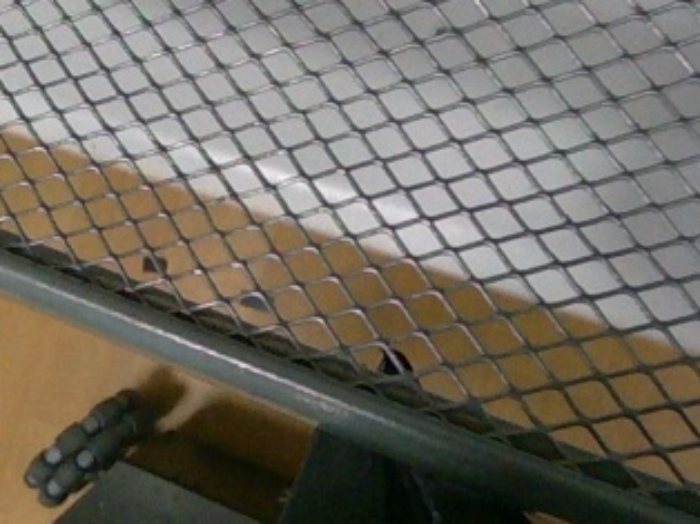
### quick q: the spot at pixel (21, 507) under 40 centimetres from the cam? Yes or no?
No.

